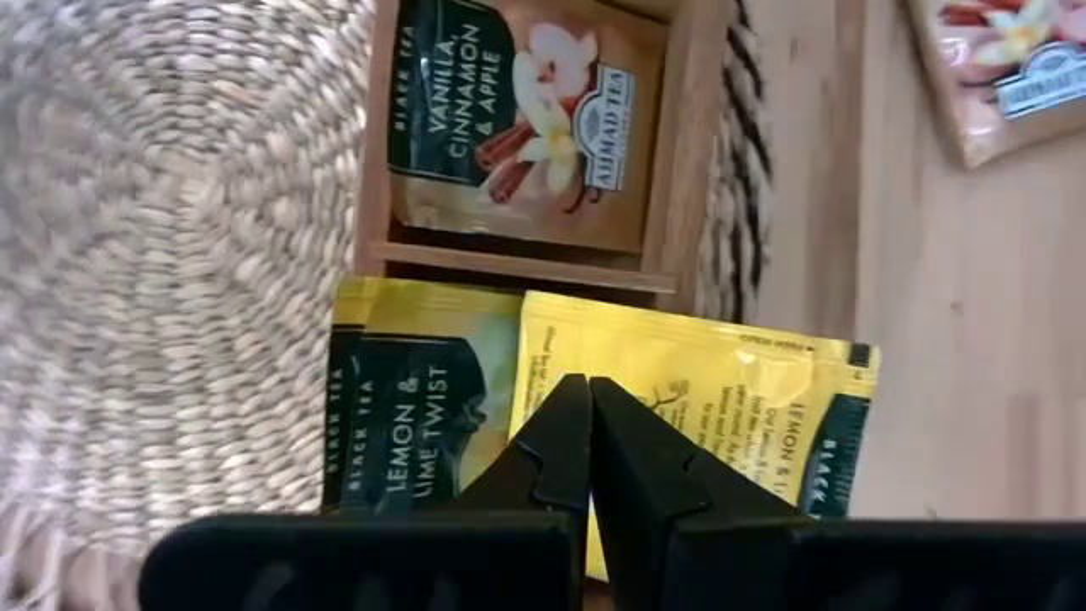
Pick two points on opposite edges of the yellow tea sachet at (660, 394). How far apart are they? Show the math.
Physical size: about 7.2 cm
Opposite edges: (518, 366), (861, 434)
Size in the image = sqrt((861 - 518)^2 + (434 - 366)^2) = 350 px
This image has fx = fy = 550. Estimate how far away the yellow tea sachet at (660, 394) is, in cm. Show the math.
Distance from the camera = focal length * physical size / size in the image = 550 * 7.2 / 350 = 11.3 cm
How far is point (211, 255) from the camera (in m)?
0.18
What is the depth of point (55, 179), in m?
0.18
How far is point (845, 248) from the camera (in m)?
0.17
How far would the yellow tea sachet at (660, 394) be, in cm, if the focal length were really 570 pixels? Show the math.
Distance from the camera = focal length * physical size / size in the image = 570 * 7.2 / 350 = 11.7 cm
